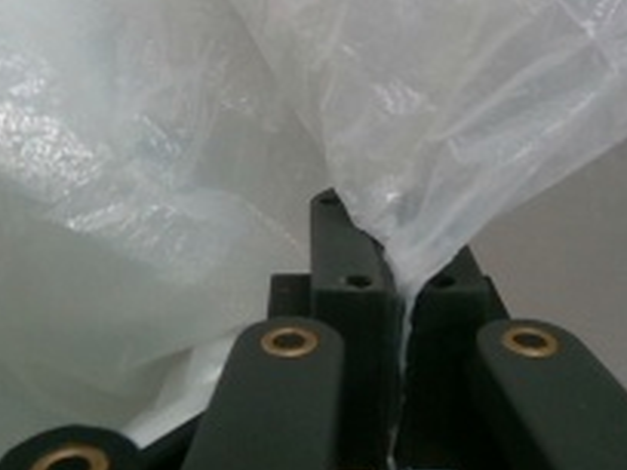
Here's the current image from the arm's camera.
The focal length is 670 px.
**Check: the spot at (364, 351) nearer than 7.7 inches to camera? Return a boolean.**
True

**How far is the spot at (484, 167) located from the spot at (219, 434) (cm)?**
6.4 centimetres

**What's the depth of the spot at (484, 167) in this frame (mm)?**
I'd estimate 106 millimetres.

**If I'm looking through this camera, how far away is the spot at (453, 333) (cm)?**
Looks like 8.5 centimetres.

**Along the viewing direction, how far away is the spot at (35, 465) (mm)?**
The camera is 59 millimetres from the spot at (35, 465).

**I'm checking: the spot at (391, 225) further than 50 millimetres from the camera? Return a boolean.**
True

